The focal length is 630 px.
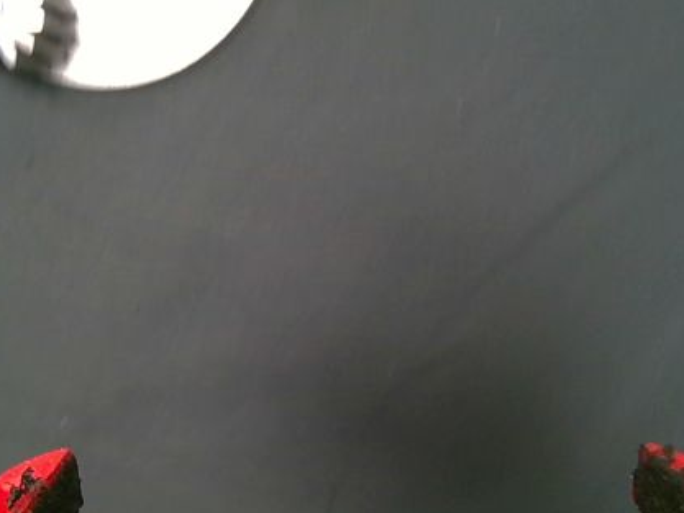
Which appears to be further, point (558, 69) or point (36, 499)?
point (558, 69)

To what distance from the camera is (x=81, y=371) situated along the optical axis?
10.50 inches

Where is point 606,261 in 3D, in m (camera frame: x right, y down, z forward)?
(0.107, 0.002, 0.263)

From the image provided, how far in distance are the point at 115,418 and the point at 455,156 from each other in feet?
0.601

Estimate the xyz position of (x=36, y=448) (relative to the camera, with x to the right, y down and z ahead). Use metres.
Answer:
(-0.137, 0.086, 0.270)

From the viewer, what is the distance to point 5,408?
10.54 inches

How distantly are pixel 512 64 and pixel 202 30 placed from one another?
119 millimetres

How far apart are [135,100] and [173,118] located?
0.053ft

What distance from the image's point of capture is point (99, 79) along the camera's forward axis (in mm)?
242

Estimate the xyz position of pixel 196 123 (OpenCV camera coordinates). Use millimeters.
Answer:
(-58, -52, 250)

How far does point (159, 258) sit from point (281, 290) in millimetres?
52

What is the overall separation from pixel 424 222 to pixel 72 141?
0.145 metres

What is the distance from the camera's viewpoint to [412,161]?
10.09 inches

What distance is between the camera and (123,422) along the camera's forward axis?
27.0 centimetres

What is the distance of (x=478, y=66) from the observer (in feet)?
0.825

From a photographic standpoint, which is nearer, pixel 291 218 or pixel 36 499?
pixel 36 499

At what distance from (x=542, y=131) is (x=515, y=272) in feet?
0.186

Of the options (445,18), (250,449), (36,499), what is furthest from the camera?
(250,449)

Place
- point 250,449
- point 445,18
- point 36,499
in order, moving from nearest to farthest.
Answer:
point 36,499 → point 445,18 → point 250,449

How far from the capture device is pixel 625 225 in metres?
0.261

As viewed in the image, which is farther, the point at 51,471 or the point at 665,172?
the point at 665,172

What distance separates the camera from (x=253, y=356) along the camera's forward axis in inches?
10.53

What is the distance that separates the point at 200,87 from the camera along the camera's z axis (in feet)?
0.814
